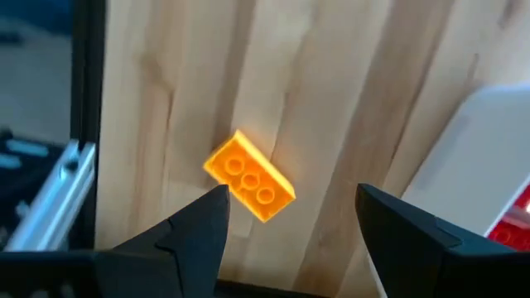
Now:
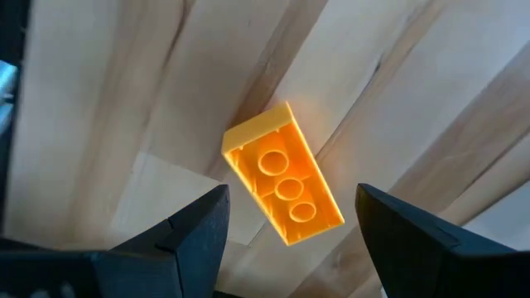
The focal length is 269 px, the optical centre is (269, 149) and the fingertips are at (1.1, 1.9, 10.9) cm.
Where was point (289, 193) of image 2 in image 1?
[251, 183]
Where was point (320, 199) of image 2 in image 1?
[273, 184]
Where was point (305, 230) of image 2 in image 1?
[272, 208]
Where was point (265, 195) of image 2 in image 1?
[239, 189]
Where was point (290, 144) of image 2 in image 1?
[242, 151]
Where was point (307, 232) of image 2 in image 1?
[274, 209]
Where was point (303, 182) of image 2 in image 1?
[258, 174]
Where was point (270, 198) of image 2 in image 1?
[243, 190]
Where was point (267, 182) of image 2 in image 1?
[237, 180]
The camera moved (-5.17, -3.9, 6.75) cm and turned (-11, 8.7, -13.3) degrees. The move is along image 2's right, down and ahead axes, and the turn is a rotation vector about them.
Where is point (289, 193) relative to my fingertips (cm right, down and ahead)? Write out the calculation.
Match in image 1: (251, 183)
Lens distortion: small
With the camera's turn undone = (251, 183) rotated by (11, -8.7, 13.3) degrees = (208, 122)
Parallax in x = 208 - 289 = -81 px
Pixels from centre = 208 - 269 = -61 px
Depth = (focal length × move right - pixels from centre × move ahead) / parallax = (269 × (-5.17) - (-61) × 6.75) / (-81) = (-1390.73 - (-411.75)) / (-81) = -978.98 / (-81) = 12.1 cm
Right of the camera = (x - centre x) × depth / focal length = (289 - 269) × 12.1 / 269 = 0.9 cm
Down from the camera = (y - centre y) × depth / focal length = (193 - 149) × 12.1 / 269 = 2.0 cm
From the fingertips = (right, down, depth) - fingertips = (0.9, 2.0, 12.1) - (1.1, 1.9, 10.9) = (-0.2, 0.1, 1.2) cm
If I closed now, would that point be between the fingertips? maybe
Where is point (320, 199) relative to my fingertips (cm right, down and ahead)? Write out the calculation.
Match in image 1: (273, 184)
Lens distortion: small
With the camera's turn undone = (273, 184) rotated by (11, -8.7, 13.3) degrees = (230, 128)
Parallax in x = 230 - 320 = -90 px
Pixels from centre = 230 - 269 = -39 px
Depth = (focal length × move right - pixels from centre × move ahead) / parallax = (269 × (-5.17) - (-39) × 6.75) / (-90) = (-1390.73 - (-263.25)) / (-90) = -1127.48 / (-90) = 12.5 cm
Right of the camera = (x - centre x) × depth / focal length = (320 - 269) × 12.5 / 269 = 2.4 cm
Down from the camera = (y - centre y) × depth / focal length = (199 - 149) × 12.5 / 269 = 2.3 cm
From the fingertips = (right, down, depth) - fingertips = (2.4, 2.3, 12.5) - (1.1, 1.9, 10.9) = (1.3, 0.4, 1.6) cm
If I closed now, would that point be between the fingertips? maybe
